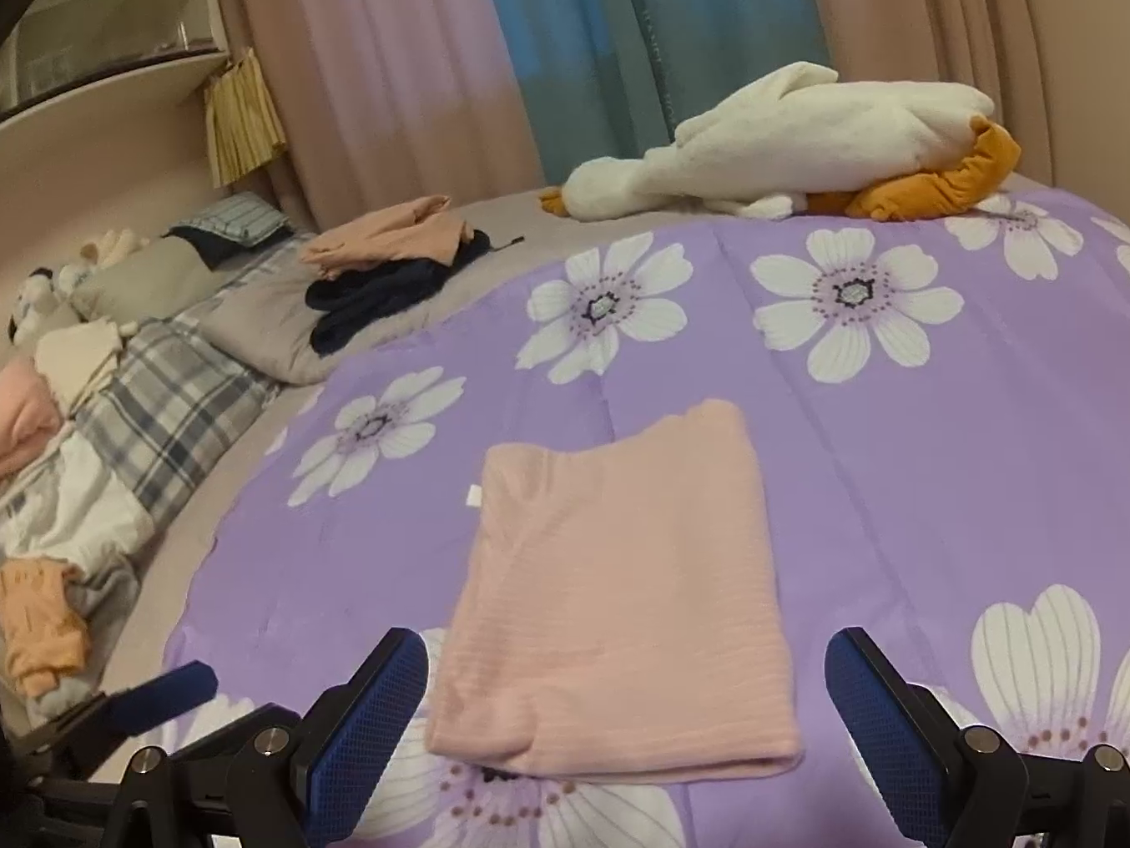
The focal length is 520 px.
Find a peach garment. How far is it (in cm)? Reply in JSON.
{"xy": [616, 645], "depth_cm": 26.5}
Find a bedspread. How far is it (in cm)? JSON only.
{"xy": [1029, 468], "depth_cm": 28.7}
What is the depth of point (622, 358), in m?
0.523
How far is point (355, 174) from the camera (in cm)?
120.3
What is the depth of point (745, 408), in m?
0.421
